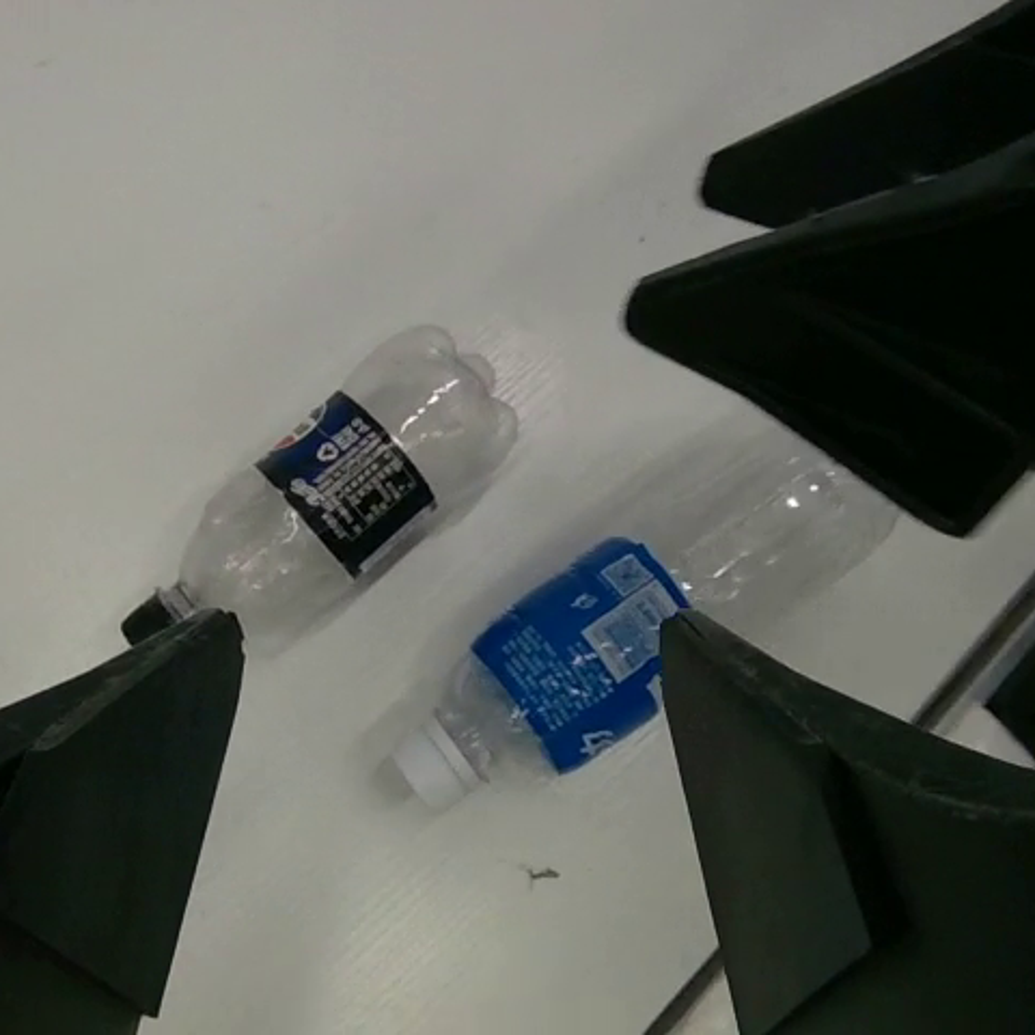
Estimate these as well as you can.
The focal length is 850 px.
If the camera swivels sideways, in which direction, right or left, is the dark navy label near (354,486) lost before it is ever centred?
right
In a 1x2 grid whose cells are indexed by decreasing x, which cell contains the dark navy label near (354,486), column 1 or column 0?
column 1
